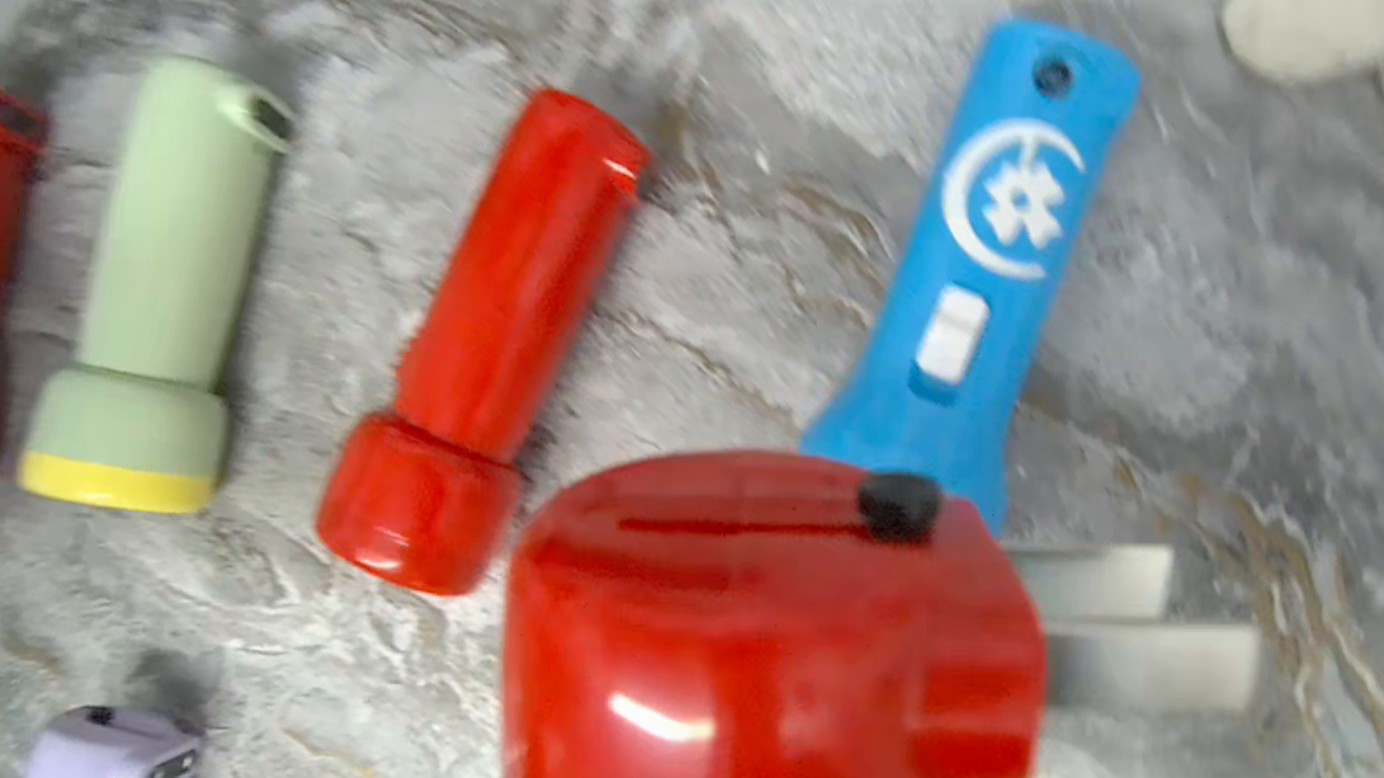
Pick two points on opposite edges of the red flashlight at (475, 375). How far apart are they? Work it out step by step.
Real size ≈ 12.0 cm
Edges: (384, 578), (597, 109)
Size in the image = √((597 − 384)² + (578 − 109)²) = 515 px
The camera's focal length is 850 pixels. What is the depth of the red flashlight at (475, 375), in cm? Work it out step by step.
Depth = focal length × real size ÷ size in the image = 850 × 12.0 ÷ 515 = 19.8 cm
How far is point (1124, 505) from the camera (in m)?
0.206
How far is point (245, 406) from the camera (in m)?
0.266
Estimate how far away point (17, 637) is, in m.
0.278
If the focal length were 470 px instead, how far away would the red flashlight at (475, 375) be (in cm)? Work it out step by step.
Depth = focal length × real size ÷ size in the image = 470 × 12.0 ÷ 515 = 11.0 cm
